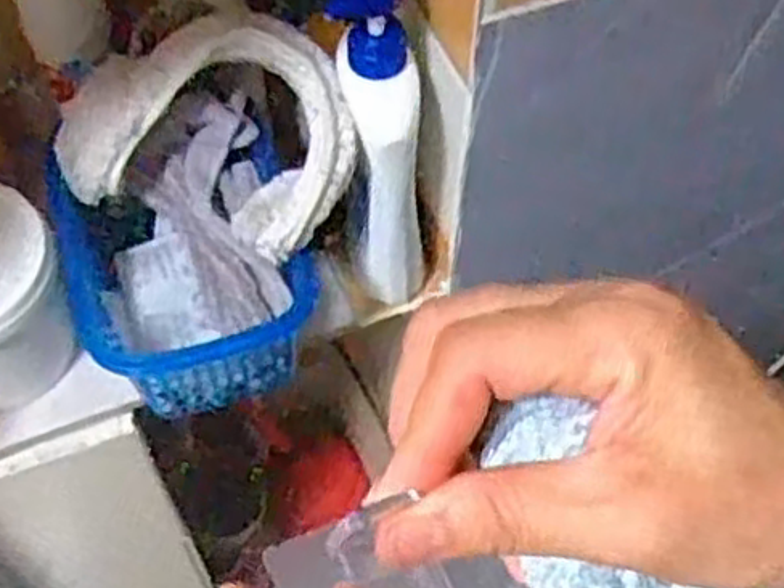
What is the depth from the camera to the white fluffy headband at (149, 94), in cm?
67.6
